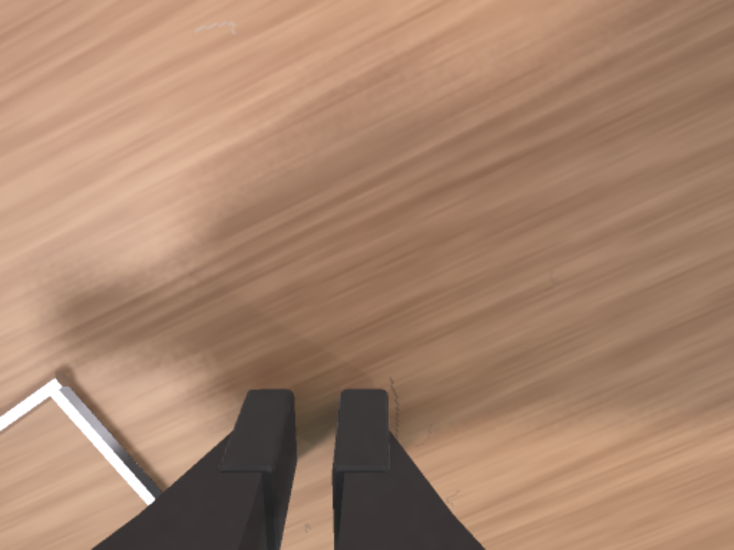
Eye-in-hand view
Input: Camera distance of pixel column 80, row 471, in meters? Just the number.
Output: 0.116
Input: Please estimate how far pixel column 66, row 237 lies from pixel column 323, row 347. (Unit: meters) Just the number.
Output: 0.043
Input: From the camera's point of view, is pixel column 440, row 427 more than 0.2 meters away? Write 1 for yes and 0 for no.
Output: 0
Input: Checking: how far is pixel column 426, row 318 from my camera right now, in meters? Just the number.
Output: 0.108
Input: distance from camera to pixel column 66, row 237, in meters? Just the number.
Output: 0.106
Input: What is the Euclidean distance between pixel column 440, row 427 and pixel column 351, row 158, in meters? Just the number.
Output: 0.047
